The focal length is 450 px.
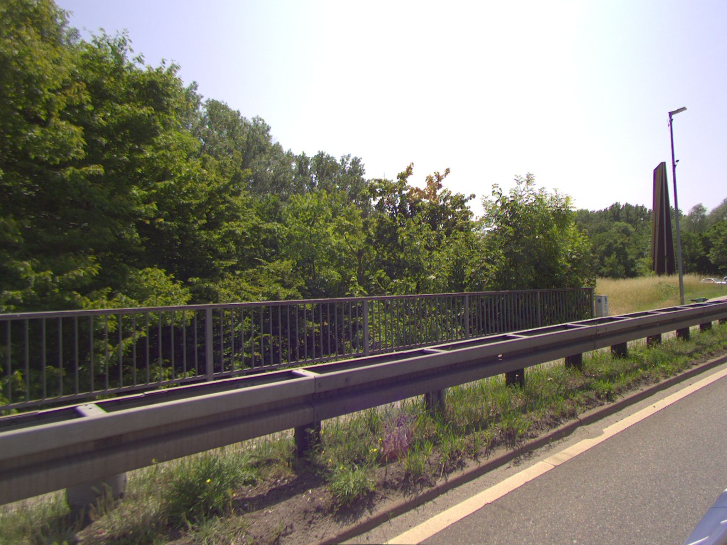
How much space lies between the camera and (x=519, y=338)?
9.56 meters

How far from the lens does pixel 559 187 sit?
11.0 meters

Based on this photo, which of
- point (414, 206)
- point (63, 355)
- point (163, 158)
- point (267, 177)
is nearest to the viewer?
point (63, 355)

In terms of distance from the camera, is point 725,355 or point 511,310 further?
point 511,310

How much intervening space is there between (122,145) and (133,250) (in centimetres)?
183

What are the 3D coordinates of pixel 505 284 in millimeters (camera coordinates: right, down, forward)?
(3365, 274, 10554)

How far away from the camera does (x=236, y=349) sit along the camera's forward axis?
37.5 feet

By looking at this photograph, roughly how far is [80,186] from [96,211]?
3.70ft

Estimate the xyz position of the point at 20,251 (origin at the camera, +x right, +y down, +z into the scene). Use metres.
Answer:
(-5.48, -0.32, 7.41)

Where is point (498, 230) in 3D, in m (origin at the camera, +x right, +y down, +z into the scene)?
(3.41, -1.01, 11.22)

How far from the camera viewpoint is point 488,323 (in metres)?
10.8

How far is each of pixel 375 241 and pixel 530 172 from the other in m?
5.87

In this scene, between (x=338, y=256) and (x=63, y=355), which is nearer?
(x=63, y=355)

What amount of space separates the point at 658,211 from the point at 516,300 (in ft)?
145

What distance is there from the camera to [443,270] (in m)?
10.7

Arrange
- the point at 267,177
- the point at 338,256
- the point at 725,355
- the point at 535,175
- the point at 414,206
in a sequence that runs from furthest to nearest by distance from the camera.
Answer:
the point at 267,177
the point at 414,206
the point at 338,256
the point at 535,175
the point at 725,355

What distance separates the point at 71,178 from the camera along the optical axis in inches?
269

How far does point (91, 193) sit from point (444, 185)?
11.2m

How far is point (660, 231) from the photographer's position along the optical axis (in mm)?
43788

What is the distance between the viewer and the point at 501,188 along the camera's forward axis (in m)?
10.3

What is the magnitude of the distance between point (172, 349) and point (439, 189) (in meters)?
10.0

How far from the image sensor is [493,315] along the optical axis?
10.8 m

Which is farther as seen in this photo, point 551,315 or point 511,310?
point 551,315
